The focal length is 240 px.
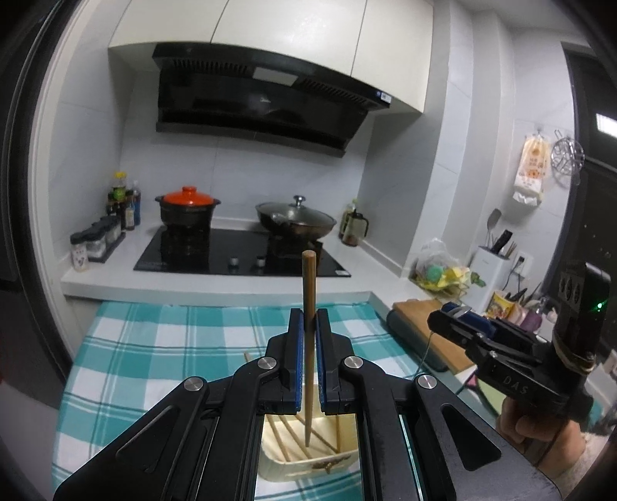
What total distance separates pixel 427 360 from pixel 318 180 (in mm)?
963

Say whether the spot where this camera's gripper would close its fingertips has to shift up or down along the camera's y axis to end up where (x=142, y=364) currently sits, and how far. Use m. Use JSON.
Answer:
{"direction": "down", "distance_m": 0.193}

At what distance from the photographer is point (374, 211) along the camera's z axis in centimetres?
114.6

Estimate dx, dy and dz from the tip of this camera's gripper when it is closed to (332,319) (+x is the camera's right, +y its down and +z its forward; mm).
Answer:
(79, 157, 562)

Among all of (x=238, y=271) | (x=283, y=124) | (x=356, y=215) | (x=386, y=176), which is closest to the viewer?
(x=238, y=271)

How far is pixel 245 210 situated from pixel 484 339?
111.3 cm

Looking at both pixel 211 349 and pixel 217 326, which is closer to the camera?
pixel 211 349

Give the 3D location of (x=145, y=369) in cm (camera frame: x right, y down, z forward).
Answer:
(-33.1, 23.5, 36.4)

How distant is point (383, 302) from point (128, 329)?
0.743m

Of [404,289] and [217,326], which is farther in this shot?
[404,289]

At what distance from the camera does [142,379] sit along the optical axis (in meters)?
0.340

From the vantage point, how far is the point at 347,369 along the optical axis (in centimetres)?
7.4

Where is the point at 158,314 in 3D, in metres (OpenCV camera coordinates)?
(-0.385, 0.154, 0.521)

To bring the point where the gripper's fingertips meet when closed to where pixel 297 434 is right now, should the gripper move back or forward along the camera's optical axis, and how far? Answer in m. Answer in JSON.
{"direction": "forward", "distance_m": 0.198}

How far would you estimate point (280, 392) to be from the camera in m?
0.069

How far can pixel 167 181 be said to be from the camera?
920 mm

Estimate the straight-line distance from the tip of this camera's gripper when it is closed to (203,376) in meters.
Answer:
0.403

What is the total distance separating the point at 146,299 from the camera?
53.2 cm

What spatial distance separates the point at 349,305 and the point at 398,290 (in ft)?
0.711

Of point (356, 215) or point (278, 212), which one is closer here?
point (278, 212)

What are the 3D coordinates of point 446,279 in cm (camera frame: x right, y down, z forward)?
(52.8, 9.2, 78.4)

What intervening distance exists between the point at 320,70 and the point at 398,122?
51.6cm

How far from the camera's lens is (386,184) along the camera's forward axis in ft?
3.482

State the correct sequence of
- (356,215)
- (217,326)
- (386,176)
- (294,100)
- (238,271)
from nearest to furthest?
(217,326)
(238,271)
(294,100)
(386,176)
(356,215)

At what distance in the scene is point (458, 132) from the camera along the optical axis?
2.501 feet

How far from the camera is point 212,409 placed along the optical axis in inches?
2.36

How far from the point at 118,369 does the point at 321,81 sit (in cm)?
98.7
